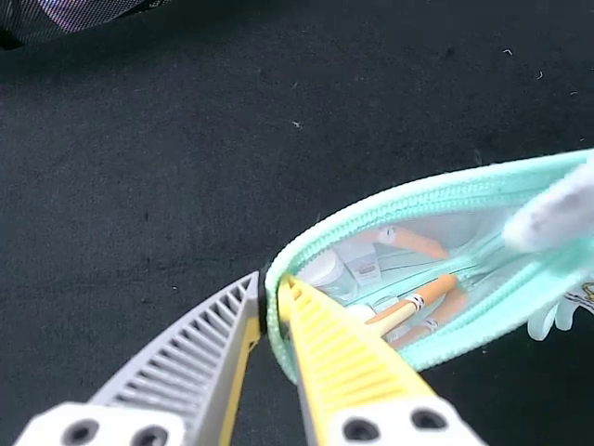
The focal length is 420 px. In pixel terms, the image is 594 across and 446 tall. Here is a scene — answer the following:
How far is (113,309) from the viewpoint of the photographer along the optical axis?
0.32 metres

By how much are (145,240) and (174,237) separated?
0.075 ft

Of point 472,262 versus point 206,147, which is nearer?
point 472,262

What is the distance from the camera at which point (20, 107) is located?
14.18 inches

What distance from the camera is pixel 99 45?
36.2cm

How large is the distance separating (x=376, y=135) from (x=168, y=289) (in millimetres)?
192

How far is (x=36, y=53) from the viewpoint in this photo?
0.37 meters

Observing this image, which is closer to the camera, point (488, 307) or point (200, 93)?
point (488, 307)

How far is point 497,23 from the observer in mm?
318

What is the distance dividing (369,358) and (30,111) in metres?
0.38

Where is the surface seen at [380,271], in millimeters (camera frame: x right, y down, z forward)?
(35, 20, 160)

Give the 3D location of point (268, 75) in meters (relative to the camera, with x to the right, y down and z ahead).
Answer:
(-0.014, -0.113, 0.334)

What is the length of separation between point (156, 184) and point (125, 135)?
0.05 metres

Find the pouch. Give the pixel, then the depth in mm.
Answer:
(409, 198), 135 mm

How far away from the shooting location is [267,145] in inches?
12.71

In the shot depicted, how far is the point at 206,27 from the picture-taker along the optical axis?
351mm

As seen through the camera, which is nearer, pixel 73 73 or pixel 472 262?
pixel 472 262

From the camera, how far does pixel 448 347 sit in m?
0.14
